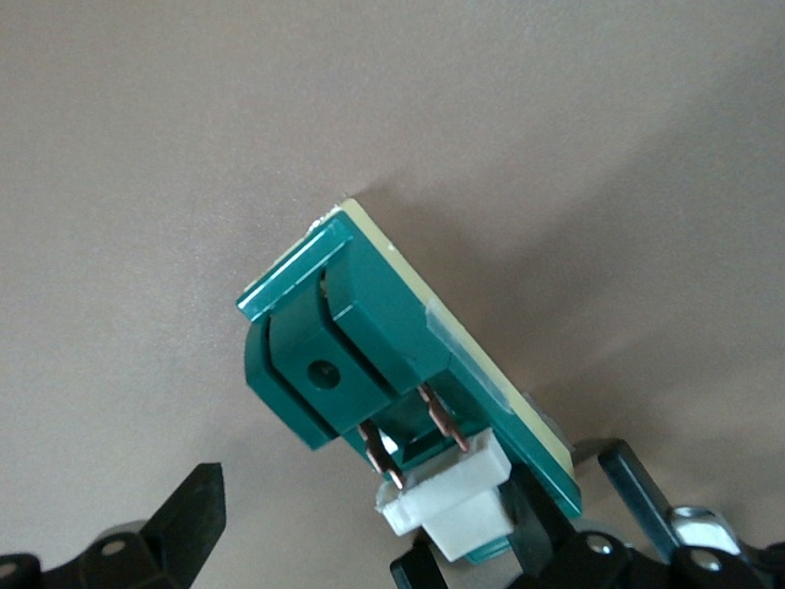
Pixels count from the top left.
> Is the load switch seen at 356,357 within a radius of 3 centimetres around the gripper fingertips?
No.
